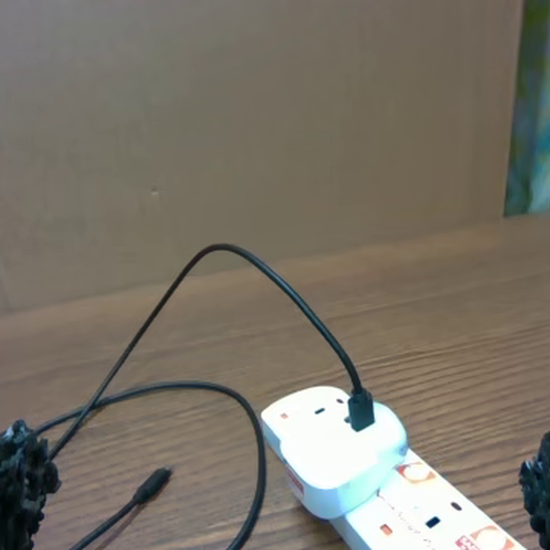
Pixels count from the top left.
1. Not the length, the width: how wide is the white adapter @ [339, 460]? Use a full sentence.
The white adapter @ [339, 460] has a width of 2.7 inches.
